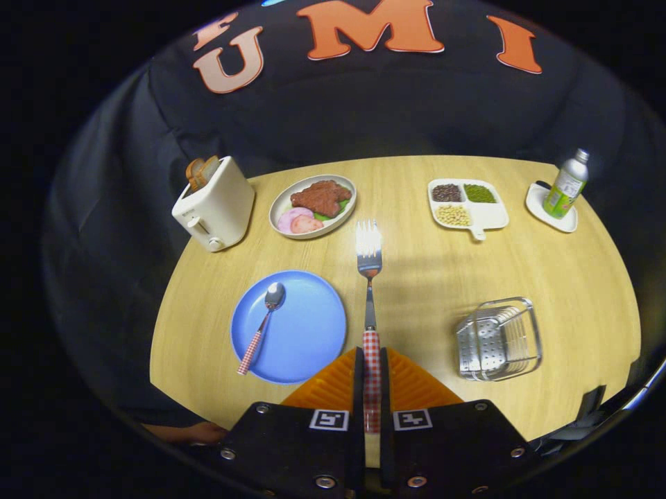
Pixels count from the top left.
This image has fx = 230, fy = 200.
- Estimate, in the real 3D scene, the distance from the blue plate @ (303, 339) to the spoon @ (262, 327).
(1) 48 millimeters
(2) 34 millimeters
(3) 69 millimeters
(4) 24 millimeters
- (3) 69 millimeters
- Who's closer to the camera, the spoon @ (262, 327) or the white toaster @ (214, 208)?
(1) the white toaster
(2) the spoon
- (2) the spoon
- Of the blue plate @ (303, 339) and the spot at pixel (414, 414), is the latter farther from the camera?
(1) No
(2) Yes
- (1) No
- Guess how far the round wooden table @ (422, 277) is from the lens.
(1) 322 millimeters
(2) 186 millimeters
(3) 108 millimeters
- (1) 322 millimeters
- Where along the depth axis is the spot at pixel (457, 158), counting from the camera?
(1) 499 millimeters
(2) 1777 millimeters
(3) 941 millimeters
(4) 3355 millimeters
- (1) 499 millimeters
